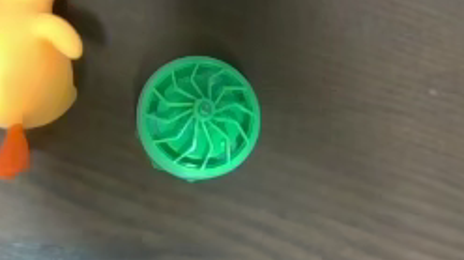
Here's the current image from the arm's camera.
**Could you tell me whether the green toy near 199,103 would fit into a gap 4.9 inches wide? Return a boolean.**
true

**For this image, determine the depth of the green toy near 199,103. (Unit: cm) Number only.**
24.9

